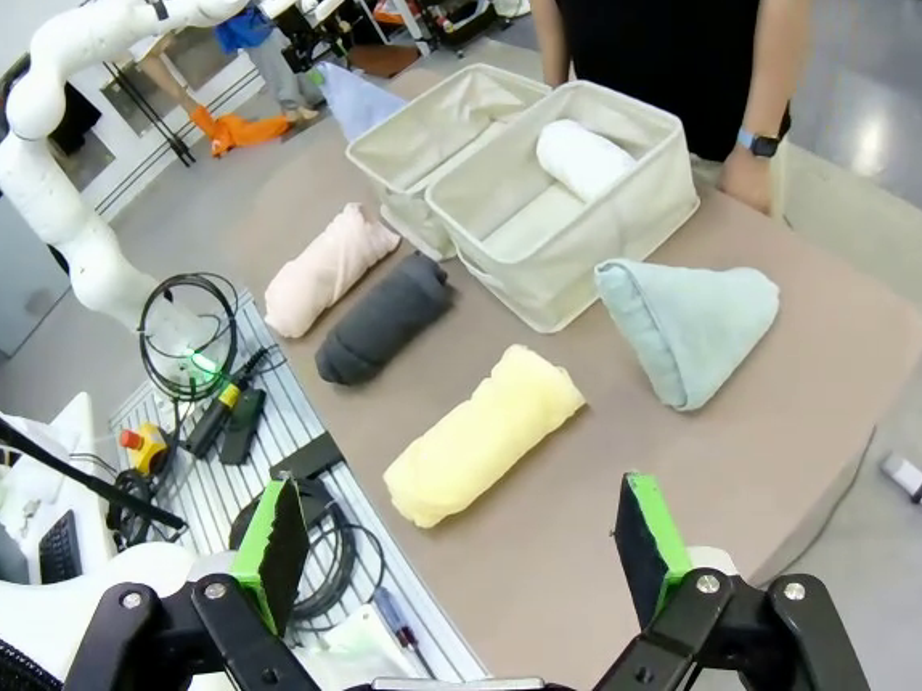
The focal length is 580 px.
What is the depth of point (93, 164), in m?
3.528
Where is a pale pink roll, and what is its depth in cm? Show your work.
Position in the image: (354, 241)
Edge pixels: (270, 324), (375, 221)
Apparent span = √((375 − 270)² + (324 − 221)²) = 147 px
Real span ≈ 22.6 cm
Depth = focal length × real span / apparent span = 580 × 22.6 / 147 = 89.2 cm
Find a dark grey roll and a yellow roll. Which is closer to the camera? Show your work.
Dark grey roll: pixel (410, 298), depth ≈ 75.0 cm
Yellow roll: pixel (527, 397), depth ≈ 59.0 cm
Comparison: 59.0 < 75.0
Answer: yellow roll
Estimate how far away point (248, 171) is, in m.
3.285
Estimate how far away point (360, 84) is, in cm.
105.5
